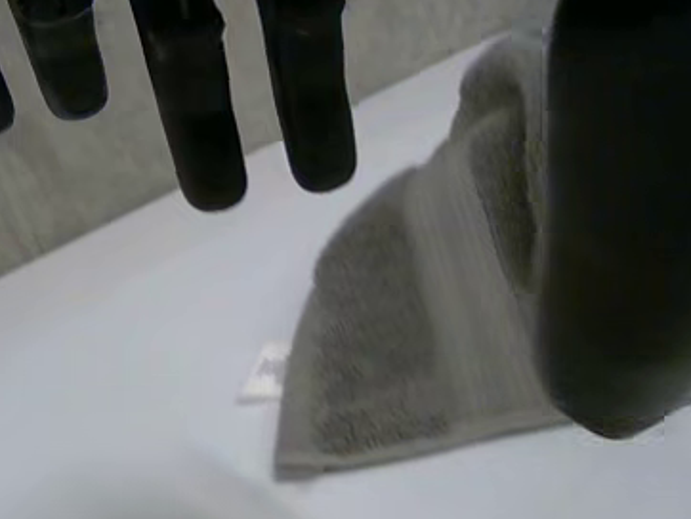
1. How far does the point at (233,514) lie from the point of view of this shot?
25.5 centimeters
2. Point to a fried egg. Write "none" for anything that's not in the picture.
none
3. How much more distant than the small white label @ (264,373) is the point at (134,317)? Write "none" for anything that's not in the picture.
10.6 centimeters
4. The point at (77,411) vs the point at (430,29): is the first one nearer the camera?
yes
